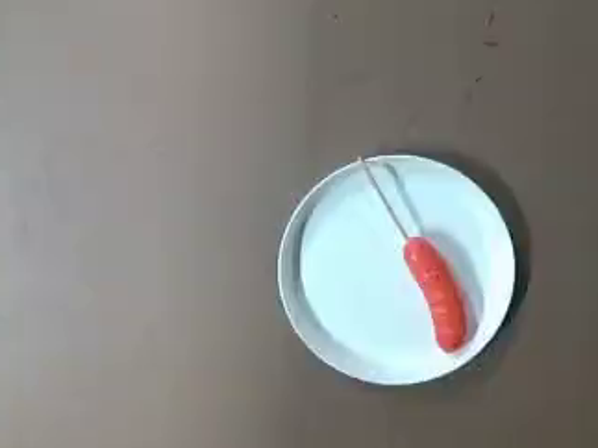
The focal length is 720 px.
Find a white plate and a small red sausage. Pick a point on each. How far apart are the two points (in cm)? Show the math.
White plate: pixel (352, 300), depth ≈ 57.8 cm
Small red sausage: pixel (426, 263), depth ≈ 54.4 cm
Difference across the image ≈ 6.3 cm
Depth difference = 57.8 - 54.4 = 3.4 cm
Straight-line distance = √(difference across the image² + depth difference²) = √(6.3² + 3.4²) = 7.2 cm
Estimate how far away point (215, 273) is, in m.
0.587
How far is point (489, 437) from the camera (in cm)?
59.0
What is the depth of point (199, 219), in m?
0.581
